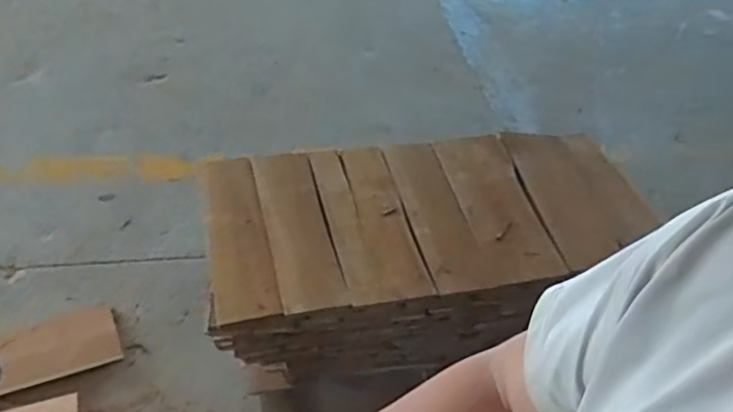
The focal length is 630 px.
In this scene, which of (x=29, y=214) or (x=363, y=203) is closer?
(x=363, y=203)

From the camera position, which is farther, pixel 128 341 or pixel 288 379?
pixel 128 341

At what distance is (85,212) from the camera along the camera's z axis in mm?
2042

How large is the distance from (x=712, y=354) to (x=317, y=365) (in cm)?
128.1

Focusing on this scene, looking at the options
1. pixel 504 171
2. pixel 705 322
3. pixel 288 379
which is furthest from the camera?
pixel 504 171

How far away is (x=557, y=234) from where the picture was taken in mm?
1587

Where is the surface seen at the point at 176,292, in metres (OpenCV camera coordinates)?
(-0.558, 0.254, 1.846)

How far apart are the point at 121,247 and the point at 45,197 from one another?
31.9 cm

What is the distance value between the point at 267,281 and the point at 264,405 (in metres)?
0.338

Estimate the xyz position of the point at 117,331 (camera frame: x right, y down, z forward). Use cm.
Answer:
(-67.0, 33.7, 169.2)

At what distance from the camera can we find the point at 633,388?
307mm

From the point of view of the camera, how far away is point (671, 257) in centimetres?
29.8

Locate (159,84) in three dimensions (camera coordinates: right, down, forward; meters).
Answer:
(-0.874, -0.516, 2.661)

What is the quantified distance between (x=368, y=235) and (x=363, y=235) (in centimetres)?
1.2

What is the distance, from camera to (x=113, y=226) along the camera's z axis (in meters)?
2.024

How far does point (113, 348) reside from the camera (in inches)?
66.65

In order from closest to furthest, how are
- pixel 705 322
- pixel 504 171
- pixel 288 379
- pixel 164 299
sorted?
pixel 705 322, pixel 288 379, pixel 504 171, pixel 164 299

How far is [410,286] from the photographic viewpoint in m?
1.386

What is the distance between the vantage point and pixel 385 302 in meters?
1.348

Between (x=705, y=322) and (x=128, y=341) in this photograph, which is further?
(x=128, y=341)

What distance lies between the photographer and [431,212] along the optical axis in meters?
1.531

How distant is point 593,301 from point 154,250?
1783 millimetres

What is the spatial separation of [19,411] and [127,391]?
0.243 m
